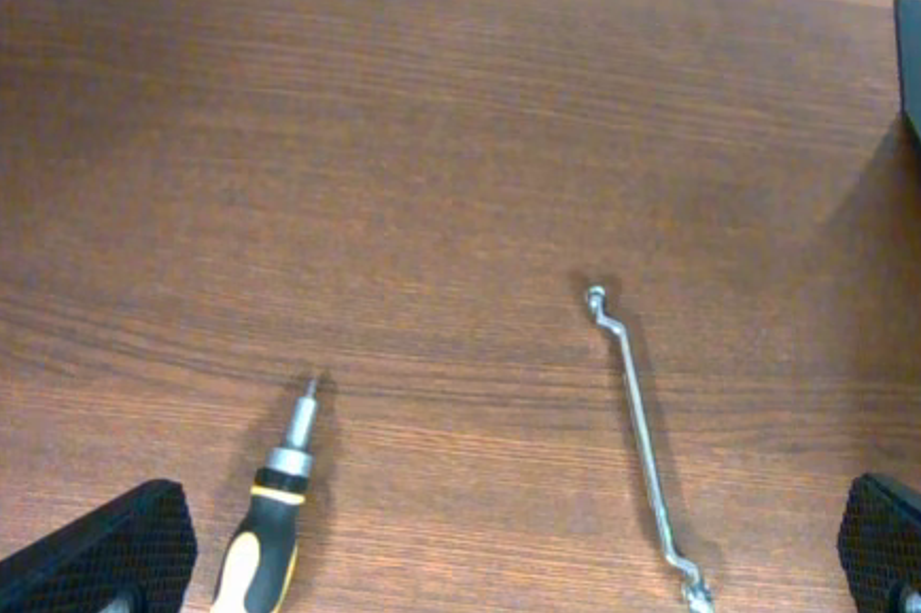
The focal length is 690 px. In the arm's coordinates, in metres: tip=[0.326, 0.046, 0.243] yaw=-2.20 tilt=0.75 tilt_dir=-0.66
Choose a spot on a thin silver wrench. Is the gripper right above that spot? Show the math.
Thin silver wrench: pixel (697, 594)
Going straight down, the gripper lands at: (499, 486)
Error right in the image ≈ 0.093 m
Error up in the image ≈ -0.048 m
Image right, in the arm's axes = (cos(yaw), sin(yaw)) = (cos(-2.20), sin(-2.20)) = (-0.589, -0.808)
Image up, in the arm's axes = (-sin(yaw), cos(yaw)) = (0.808, -0.589)
Move = error right · image right + error up · image up = 0.093 · (-0.589, -0.808) + (-0.048) · (0.808, -0.589) = (-0.094, -0.047) m
New position = tip + move = (0.326, 0.046) + (-0.094, -0.047) = (0.232, -0.001) m
Length of the move = √((-0.094)² + (-0.047)²) = 0.105 m
Lined up (within 0.02 m)? 0.105 ≥ 0.02, so no
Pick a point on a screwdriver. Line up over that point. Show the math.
Screwdriver: pixel (262, 548)
Going straight down, the gripper lands at: (499, 486)
Error right in the image ≈ -0.103 m
Error up in the image ≈ -0.027 m
Image right, in the arm's axes = (cos(yaw), sin(yaw)) = (cos(-2.20), sin(-2.20)) = (-0.589, -0.808)
Image up, in the arm's axes = (-sin(yaw), cos(yaw)) = (0.808, -0.589)
Move = error right · image right + error up · image up = -0.103 · (-0.589, -0.808) + (-0.027) · (0.808, -0.589) = (0.039, 0.099) m
New position = tip + move = (0.326, 0.046) + (0.039, 0.099) = (0.365, 0.145) m
Length of the move = √(0.039² + 0.099²) = 0.106 m
Lined up to begin with (within 0.02 m)? 0.106 ≥ 0.02, so no
